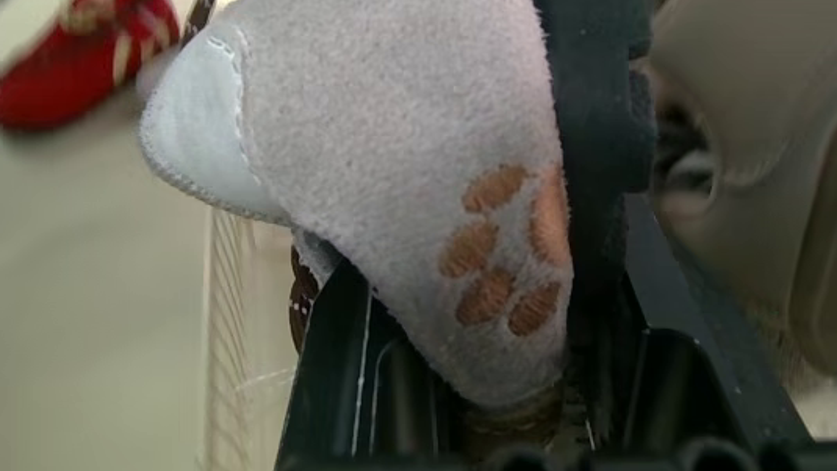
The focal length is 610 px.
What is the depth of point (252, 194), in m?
0.06
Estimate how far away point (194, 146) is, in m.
0.06
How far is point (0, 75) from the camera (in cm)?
43.3
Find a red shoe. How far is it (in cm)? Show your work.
Location: (104, 36)
Opposite edges: (53, 25), (109, 96)
Apparent size = sqrt((109 - 53)^2 + (96 - 25)^2) = 90 px
True size: about 6.6 cm
Distance = focal length * true size / apparent size = 610 * 6.6 / 90 = 44.7 cm
